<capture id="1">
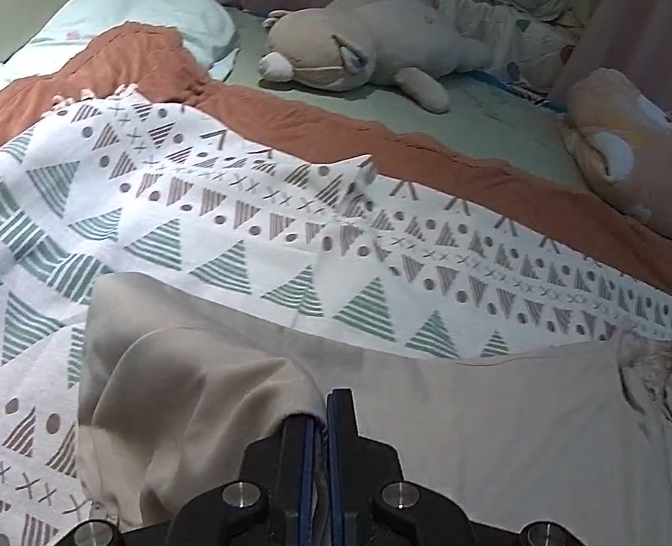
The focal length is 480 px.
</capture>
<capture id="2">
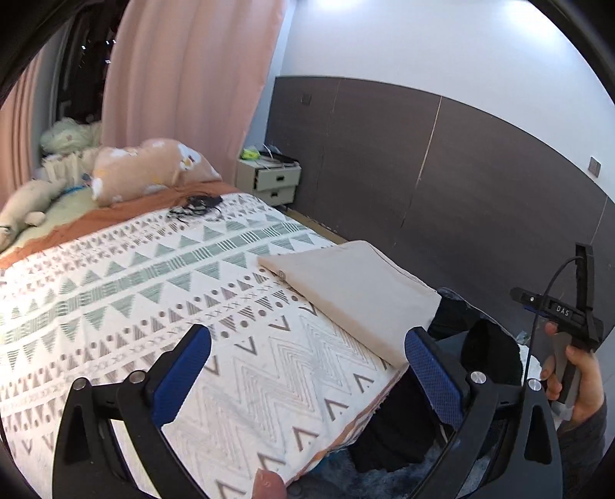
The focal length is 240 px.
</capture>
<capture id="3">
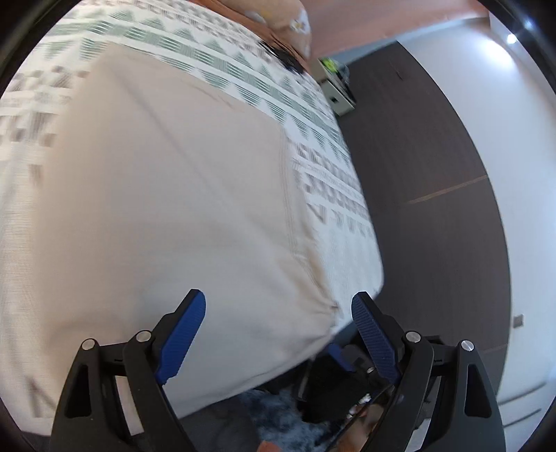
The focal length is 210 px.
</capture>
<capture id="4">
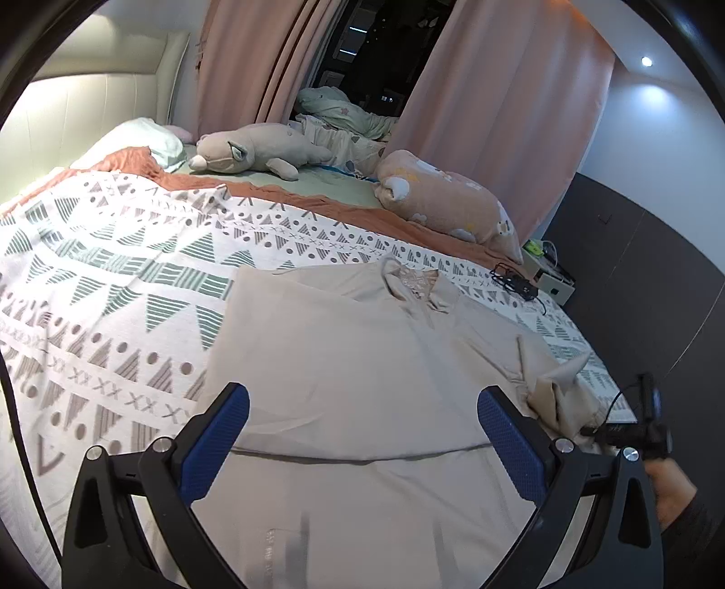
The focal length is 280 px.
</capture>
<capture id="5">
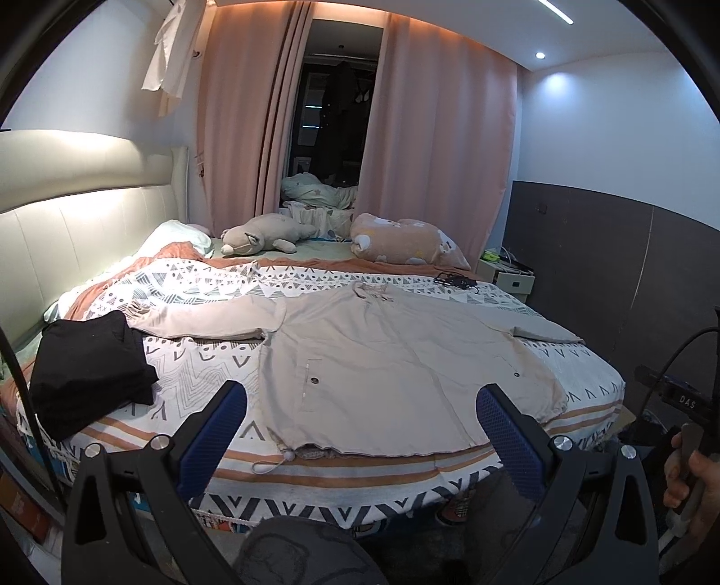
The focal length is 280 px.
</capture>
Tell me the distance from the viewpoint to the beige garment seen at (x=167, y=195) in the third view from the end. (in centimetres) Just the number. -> 17.0
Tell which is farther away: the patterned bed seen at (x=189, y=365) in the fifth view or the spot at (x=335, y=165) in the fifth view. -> spot at (x=335, y=165) in the fifth view
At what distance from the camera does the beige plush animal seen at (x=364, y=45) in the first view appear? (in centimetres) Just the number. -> 82.6
